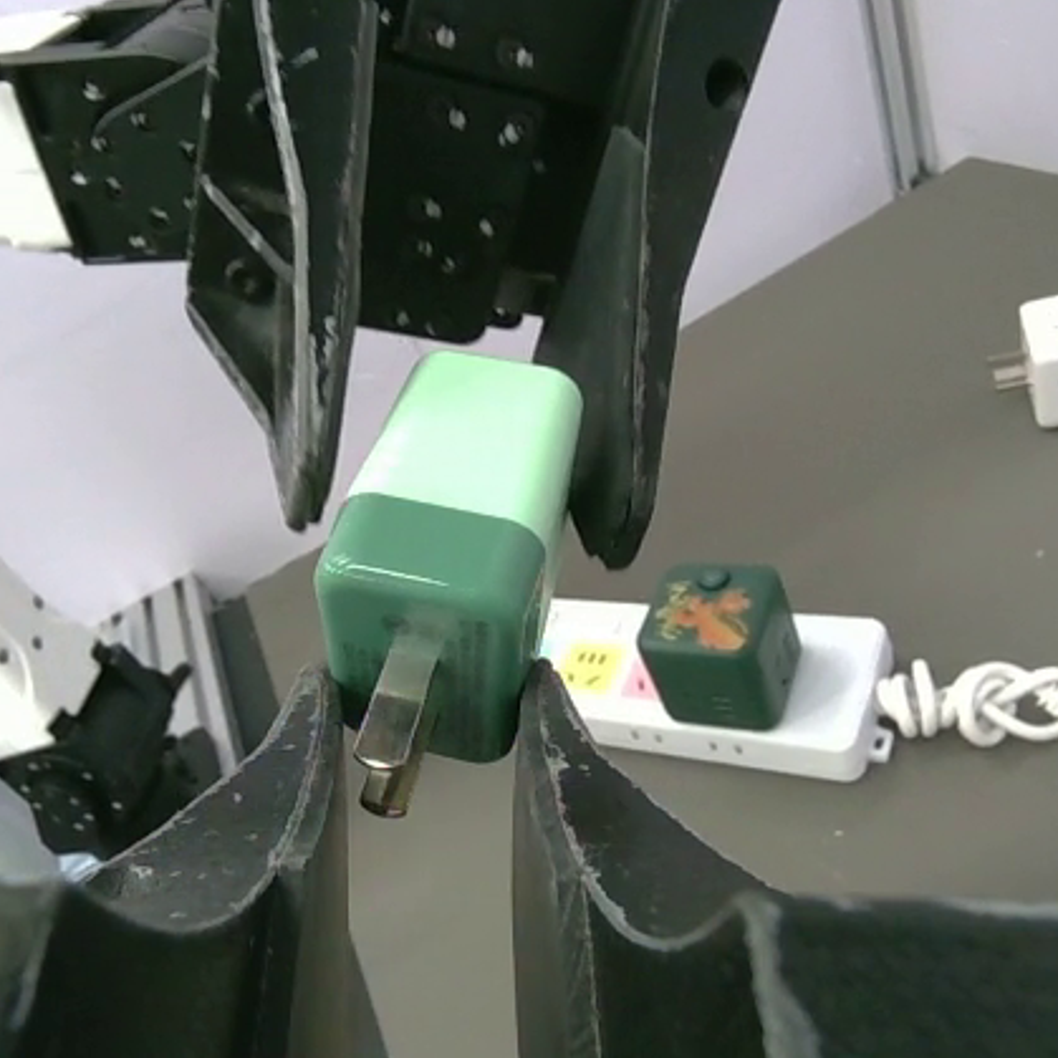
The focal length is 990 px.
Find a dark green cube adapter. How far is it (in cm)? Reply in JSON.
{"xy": [718, 642], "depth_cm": 43.2}
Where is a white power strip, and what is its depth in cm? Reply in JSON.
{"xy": [826, 738], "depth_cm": 44.5}
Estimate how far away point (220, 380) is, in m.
0.77
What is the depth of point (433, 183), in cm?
18.8
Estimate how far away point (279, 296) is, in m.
0.18
